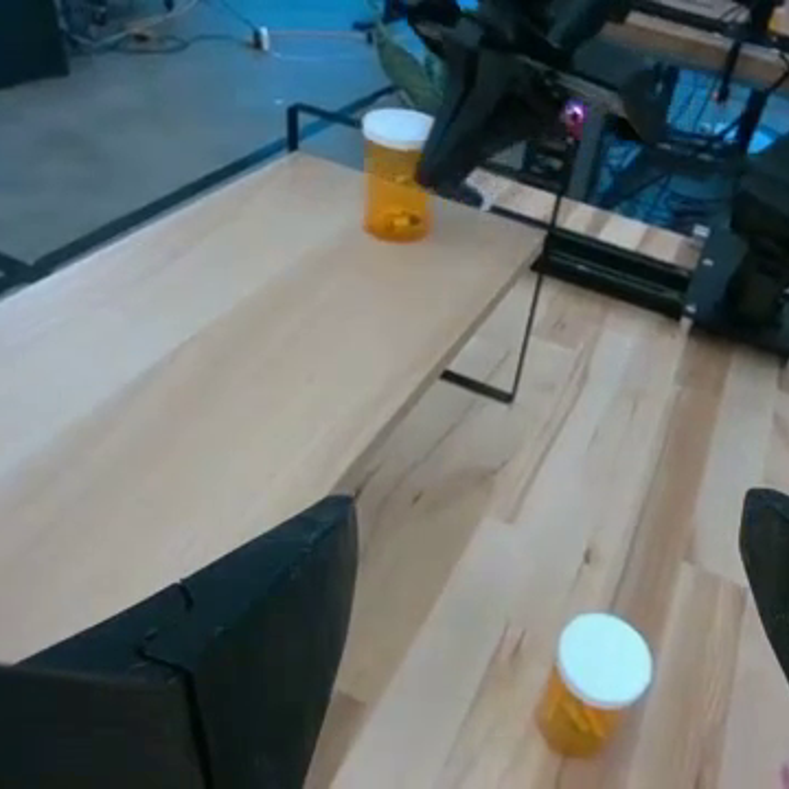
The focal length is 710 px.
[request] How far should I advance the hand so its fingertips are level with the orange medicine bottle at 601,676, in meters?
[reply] Estimated 0.16 meters.
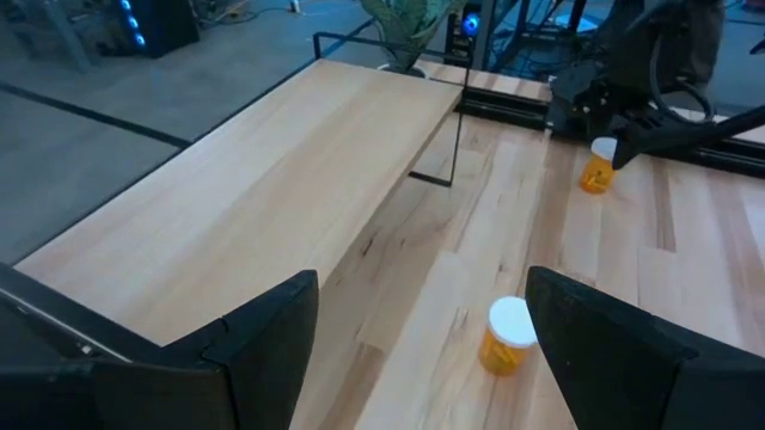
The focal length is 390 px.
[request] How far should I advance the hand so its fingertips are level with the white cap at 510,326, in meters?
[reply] Estimated 0.17 meters.
